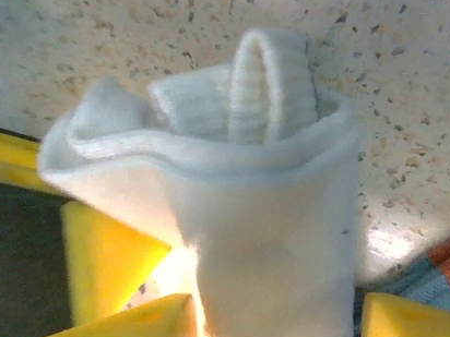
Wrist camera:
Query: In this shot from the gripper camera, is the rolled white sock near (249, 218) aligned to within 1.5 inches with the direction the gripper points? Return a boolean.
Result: true
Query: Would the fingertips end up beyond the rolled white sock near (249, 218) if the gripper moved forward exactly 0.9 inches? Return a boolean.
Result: true
